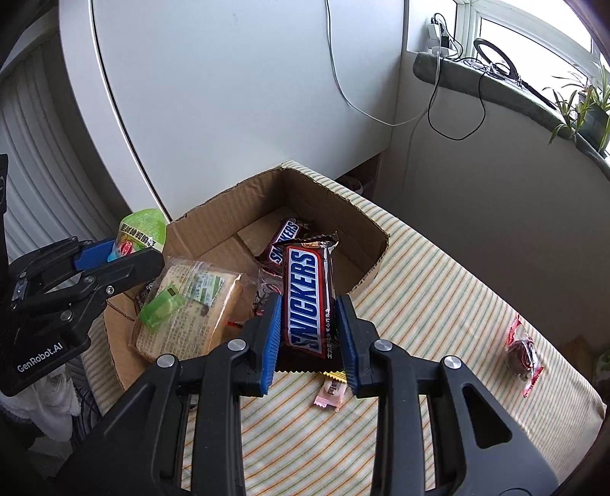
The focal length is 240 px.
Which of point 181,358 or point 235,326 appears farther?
point 235,326

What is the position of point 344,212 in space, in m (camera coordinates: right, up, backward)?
(0.038, 0.029, -0.234)

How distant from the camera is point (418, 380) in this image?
0.06 m

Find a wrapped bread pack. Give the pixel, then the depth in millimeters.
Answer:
(187, 309), 177 millimeters

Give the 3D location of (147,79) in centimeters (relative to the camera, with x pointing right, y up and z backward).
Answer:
(-17.9, 18.3, -17.2)

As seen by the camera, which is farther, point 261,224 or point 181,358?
point 261,224

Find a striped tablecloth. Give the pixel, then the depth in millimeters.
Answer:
(438,305), 215 millimeters

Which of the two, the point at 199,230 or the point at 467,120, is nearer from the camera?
the point at 199,230

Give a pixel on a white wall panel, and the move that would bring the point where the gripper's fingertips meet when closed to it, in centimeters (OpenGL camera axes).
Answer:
(229, 95), offset (-10.5, 23.4, -13.3)

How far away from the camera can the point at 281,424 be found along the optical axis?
153mm

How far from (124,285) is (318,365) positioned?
10.7 cm

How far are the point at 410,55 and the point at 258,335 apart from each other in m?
0.66

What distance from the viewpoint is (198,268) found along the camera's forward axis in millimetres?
199

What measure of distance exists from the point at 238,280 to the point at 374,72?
1.685 ft

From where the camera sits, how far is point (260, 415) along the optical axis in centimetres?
15.8

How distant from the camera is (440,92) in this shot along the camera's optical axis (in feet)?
1.37

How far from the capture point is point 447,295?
22.1 cm

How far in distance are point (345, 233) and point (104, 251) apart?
22.0 centimetres

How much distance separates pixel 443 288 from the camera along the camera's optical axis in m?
0.23

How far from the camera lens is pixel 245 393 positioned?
2.49 inches

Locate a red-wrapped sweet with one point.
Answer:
(522, 355)
